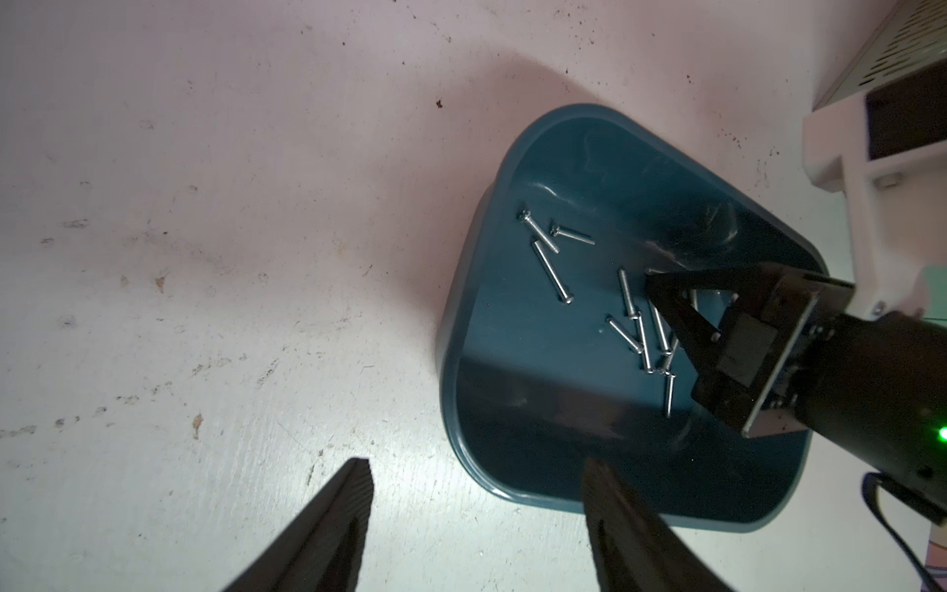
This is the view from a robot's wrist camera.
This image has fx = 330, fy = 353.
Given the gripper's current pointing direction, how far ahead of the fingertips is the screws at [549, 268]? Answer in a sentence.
The forward offset of the screws at [549, 268] from the gripper's fingertips along the gripper's axis is 5.1 inches.
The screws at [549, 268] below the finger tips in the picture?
No.
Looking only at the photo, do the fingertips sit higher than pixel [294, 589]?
Yes.
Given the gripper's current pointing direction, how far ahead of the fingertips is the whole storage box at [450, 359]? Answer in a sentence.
The forward offset of the whole storage box at [450, 359] from the gripper's fingertips along the gripper's axis is 1.5 inches.
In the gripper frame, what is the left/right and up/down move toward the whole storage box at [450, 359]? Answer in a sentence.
The end effector points straight at the whole storage box at [450, 359] after shifting 0.3 inches to the left and 0.4 inches up.
